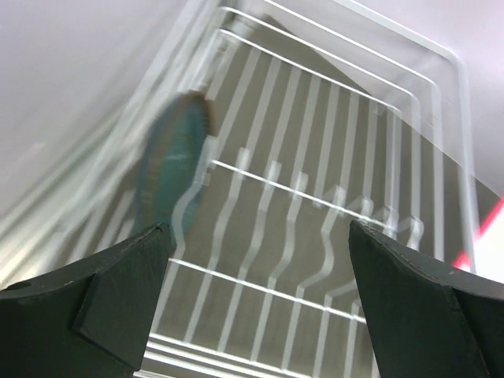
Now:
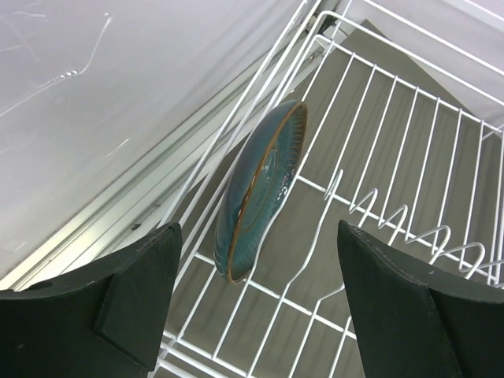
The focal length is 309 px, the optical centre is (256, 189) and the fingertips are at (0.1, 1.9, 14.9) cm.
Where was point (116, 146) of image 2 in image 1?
[25, 150]
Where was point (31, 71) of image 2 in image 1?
out of view
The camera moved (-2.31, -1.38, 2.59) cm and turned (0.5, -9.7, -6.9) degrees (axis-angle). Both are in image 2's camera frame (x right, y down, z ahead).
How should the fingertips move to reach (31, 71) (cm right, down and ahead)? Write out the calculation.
In image 1: out of view, so can't triangulate
Estimated depth ≈ 15.2 cm
Right of the camera ≈ -11.2 cm
Down from the camera ≈ -5.9 cm
From the fingertips = (right, down, depth) - fingertips = (-11.2, -5.9, 15.2) - (0.1, 1.9, 14.9) = (-11.3, -7.8, 0.3) cm
If I closed now, would that point be between the fingertips? no
